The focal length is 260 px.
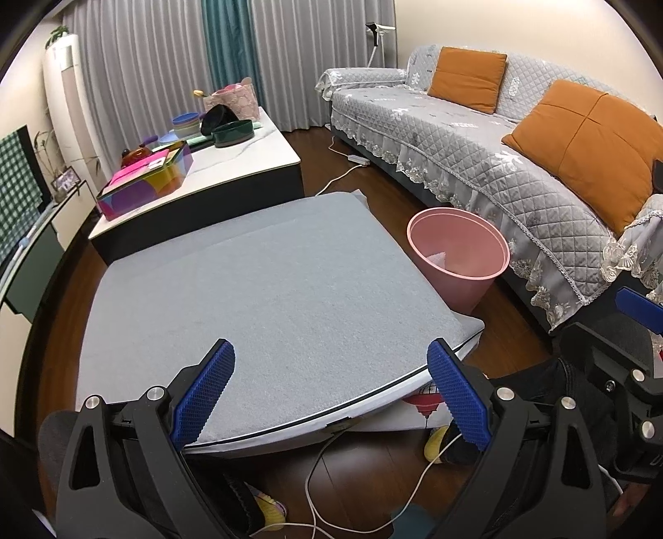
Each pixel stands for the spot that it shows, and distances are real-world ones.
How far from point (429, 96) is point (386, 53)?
106.3 centimetres

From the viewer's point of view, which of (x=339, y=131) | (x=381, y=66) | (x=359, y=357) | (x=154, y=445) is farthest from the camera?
(x=381, y=66)

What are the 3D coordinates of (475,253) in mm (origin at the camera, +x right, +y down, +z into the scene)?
(382, -46, 605)

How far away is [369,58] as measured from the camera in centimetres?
178.1

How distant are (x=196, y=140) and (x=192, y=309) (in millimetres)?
712

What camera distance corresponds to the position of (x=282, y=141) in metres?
0.659

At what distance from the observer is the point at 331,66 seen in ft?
5.809

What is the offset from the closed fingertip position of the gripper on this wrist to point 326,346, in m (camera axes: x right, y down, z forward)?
(-0.008, 0.067, 0.200)

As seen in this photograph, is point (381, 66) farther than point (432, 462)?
Yes

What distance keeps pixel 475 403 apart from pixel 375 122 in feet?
4.305

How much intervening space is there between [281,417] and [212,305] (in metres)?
0.220

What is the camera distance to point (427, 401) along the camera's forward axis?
316 millimetres

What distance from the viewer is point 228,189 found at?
51.1cm

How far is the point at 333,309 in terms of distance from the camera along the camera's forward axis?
0.371 m

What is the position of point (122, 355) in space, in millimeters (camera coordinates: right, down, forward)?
(-372, 150, 317)

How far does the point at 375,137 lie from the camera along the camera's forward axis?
1163 mm

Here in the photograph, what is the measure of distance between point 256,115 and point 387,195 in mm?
707

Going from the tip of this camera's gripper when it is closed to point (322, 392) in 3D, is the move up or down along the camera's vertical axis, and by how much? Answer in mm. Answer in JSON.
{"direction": "down", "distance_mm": 114}

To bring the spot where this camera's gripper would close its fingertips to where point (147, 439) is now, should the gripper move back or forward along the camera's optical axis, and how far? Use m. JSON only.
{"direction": "back", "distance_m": 0.086}

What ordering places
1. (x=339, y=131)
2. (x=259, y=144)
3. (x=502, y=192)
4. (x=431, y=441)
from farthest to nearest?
(x=339, y=131) → (x=259, y=144) → (x=502, y=192) → (x=431, y=441)

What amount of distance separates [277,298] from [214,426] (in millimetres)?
216

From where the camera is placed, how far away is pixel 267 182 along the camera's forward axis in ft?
1.757

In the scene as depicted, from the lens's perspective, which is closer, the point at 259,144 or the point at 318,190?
the point at 259,144

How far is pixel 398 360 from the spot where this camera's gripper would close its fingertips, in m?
0.213

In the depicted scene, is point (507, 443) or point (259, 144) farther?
point (259, 144)

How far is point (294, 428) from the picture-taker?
0.259m

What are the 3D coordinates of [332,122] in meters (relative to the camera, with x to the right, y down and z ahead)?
(0.004, -1.088, 1.661)
